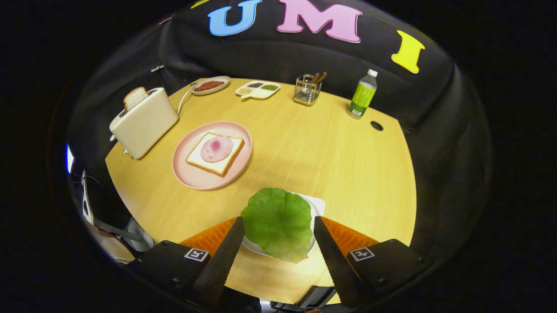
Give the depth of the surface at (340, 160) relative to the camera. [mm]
324 millimeters.
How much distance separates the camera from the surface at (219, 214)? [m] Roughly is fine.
0.24 meters.
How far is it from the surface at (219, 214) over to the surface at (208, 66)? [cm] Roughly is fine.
94 centimeters.
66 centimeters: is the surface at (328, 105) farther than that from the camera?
No.
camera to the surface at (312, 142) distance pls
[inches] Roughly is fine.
14 inches.
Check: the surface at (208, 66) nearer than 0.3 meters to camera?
No.
